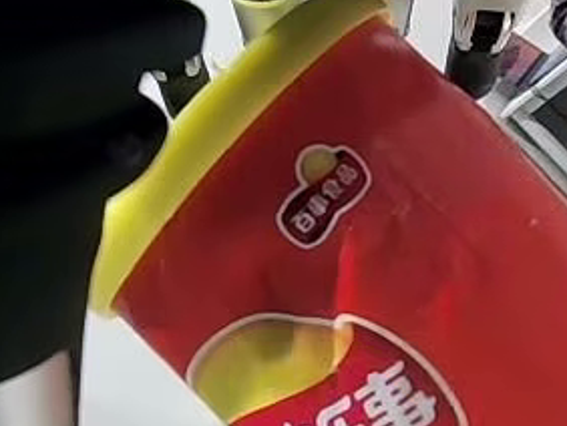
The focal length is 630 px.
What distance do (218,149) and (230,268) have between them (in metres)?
0.021

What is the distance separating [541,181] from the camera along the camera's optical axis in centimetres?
11.7

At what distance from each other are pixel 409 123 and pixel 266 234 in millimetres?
32

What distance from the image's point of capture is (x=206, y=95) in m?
0.112

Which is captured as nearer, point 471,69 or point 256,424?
point 256,424

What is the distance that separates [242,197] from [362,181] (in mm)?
21

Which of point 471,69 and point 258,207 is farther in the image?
point 471,69

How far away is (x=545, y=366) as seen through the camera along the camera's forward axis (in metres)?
0.108

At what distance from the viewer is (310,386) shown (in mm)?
112

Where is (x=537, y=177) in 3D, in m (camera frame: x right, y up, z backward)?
(0.049, 0.007, -0.118)

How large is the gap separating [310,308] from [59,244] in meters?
0.053

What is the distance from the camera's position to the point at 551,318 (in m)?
0.110

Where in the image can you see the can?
[517, 380]

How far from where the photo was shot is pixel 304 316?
110mm

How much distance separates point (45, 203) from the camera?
0.062 metres

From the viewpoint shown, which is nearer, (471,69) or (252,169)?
(252,169)

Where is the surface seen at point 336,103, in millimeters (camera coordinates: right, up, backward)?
(9, 19, -108)

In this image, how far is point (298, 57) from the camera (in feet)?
0.363
